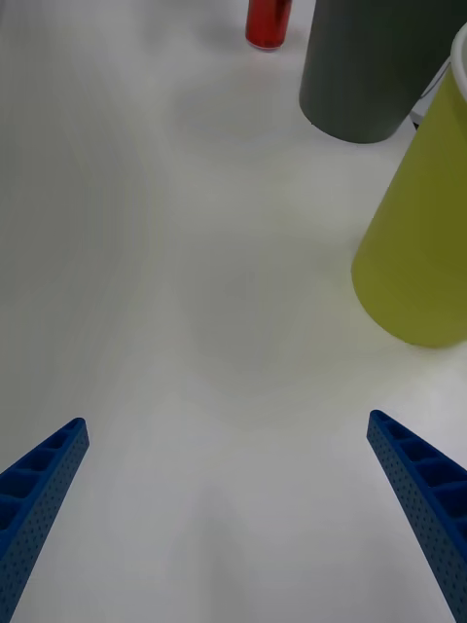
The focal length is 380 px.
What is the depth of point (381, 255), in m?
0.370
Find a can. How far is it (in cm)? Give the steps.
Pixel: (267, 24)
Endpoints: (246, 21), (287, 27)
Apparent size = √((287 − 246)² + (27 − 21)²) = 41 px
Real size ≈ 6.7 cm
Depth = focal length × real size ÷ apparent size = 380 × 6.7 ÷ 41 = 62.1 cm
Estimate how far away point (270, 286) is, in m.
0.416
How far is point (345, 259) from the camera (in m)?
0.456
